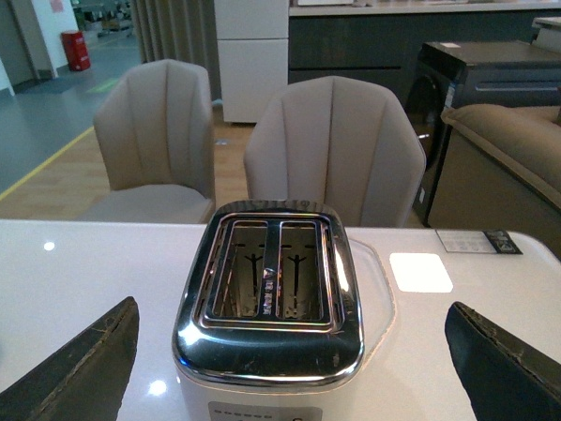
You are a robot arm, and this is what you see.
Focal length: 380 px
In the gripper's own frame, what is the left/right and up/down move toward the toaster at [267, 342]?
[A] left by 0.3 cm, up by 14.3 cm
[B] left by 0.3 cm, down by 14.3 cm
B
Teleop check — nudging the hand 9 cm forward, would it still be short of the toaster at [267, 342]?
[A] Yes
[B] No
A
